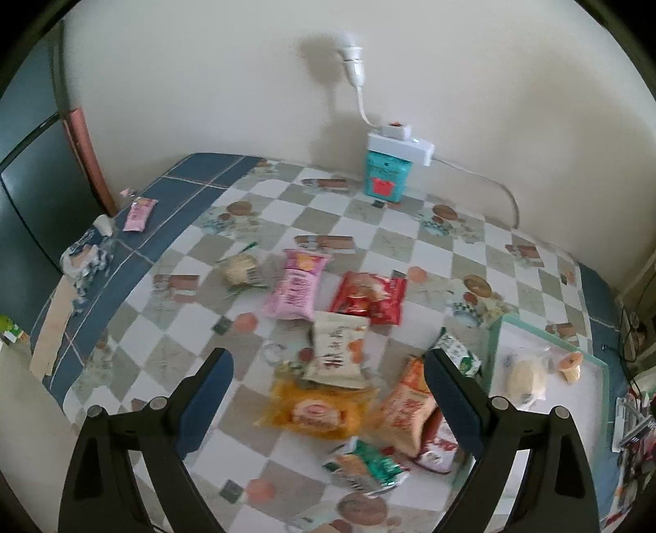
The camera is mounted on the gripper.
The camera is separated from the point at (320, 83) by 37.4 cm.
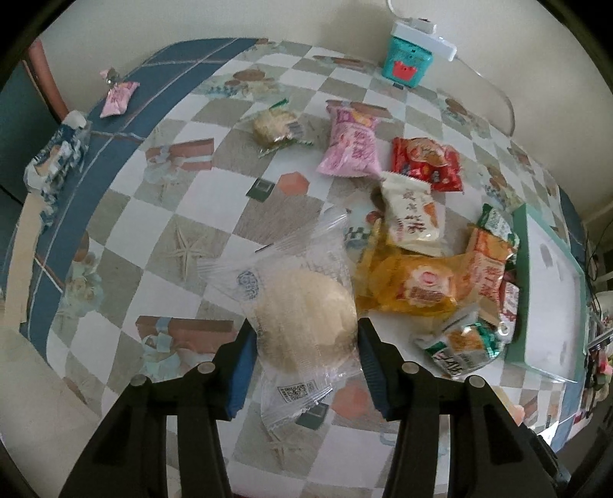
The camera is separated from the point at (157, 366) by 15.4 cm.
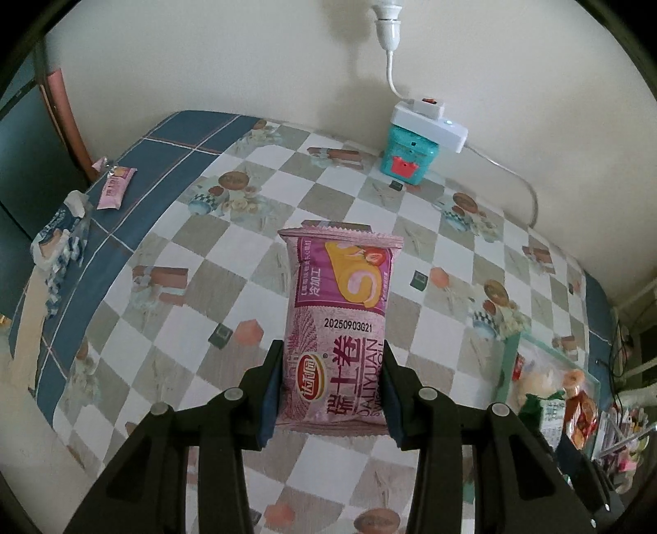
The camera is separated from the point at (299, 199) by 34.2 cm.
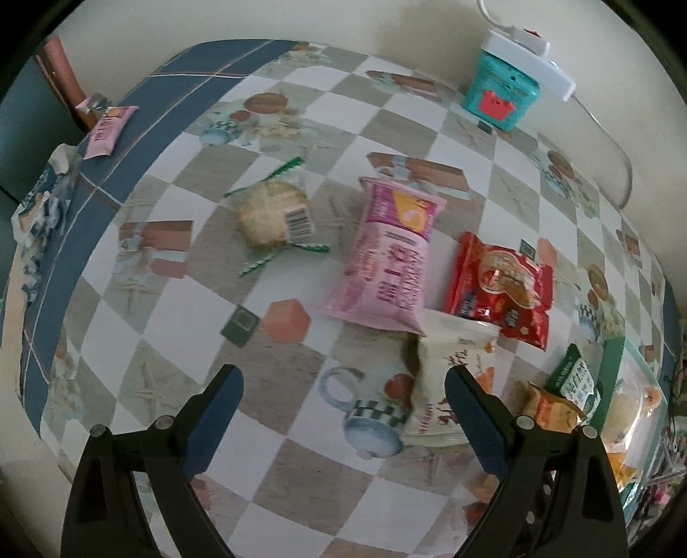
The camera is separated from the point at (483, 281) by 16.0 cm.
